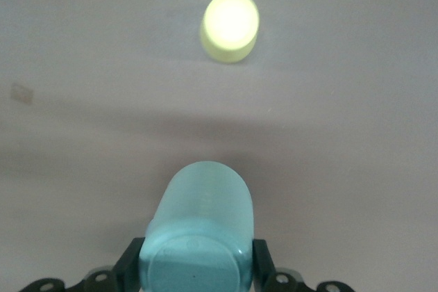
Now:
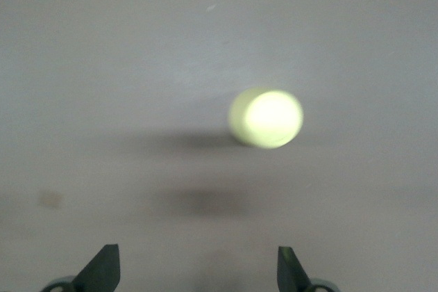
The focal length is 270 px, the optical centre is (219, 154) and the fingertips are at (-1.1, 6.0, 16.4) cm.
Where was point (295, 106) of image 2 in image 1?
[251, 6]
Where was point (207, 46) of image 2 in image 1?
out of view
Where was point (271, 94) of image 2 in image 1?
out of view
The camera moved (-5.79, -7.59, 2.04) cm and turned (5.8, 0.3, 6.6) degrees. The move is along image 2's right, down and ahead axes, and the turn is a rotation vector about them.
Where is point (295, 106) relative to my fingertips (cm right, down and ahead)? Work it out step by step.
In image 1: (251, 6)
Lens distortion: small
Corrected for the turn = (251, 6) rotated by (-5.8, -0.3, -6.6) degrees = (233, 37)
Disparity in y = 37 - 106 = -69 px
Pixels from centre = 37 - 154 = -117 px
Depth = (focal length * move down - pixels from centre * move ahead) / disparity = (270 * (-7.59) - (-117) * 2.04) / (-69) = (-2049.3 - (-238.68)) / (-69) = -1810.62 / (-69) = 26.2 cm
Right of the camera = (x - centre x) * depth / focal length = (295 - 219) * 26.2 / 270 = 7.4 cm
Down from the camera = (y - centre y) * depth / focal length = (106 - 154) * 26.2 / 270 = -4.7 cm
Offset = (right, down, depth) - fingertips = (7.4, -4.7, 26.2) - (-1.1, 6.0, 16.4) = (8.5, -10.7, 9.8) cm
Between the fingers? no
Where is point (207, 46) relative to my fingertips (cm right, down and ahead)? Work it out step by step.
In image 1: out of view, so can't triangulate
Depth by eye ≈ 33.2 cm
Right of the camera = (x - centre x) * depth / focal length = (207 - 219) * 33.2 / 270 = -1.5 cm
Down from the camera = (y - centre y) * depth / focal length = (46 - 154) * 33.2 / 270 = -13.3 cm
Offset = (right, down, depth) - fingertips = (-1.5, -13.3, 33.2) - (-1.1, 6.0, 16.4) = (-0.4, -19.3, 16.8) cm
Between the fingers? no
